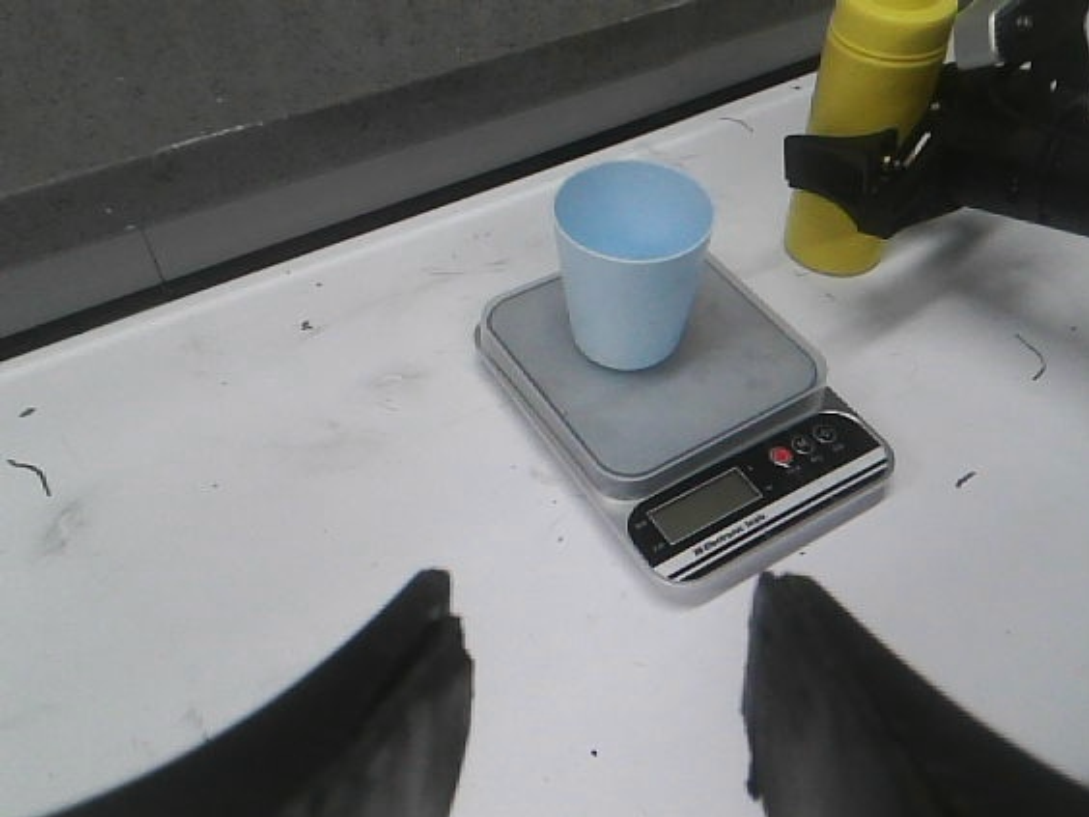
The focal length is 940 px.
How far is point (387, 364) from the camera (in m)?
0.530
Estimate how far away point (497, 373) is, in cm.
50.3
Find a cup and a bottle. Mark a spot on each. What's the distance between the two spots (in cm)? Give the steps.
Cup: pixel (632, 221), depth ≈ 46.4 cm
Bottle: pixel (885, 47), depth ≈ 47.8 cm
Gap across the image ≈ 15.5 cm
Depth gap = 47.8 - 46.4 = 1.4 cm
Straight-line distance = √(gap across the image² + depth gap²) = √(15.5² + 1.4²) = 15.6 cm
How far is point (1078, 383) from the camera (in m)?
0.538
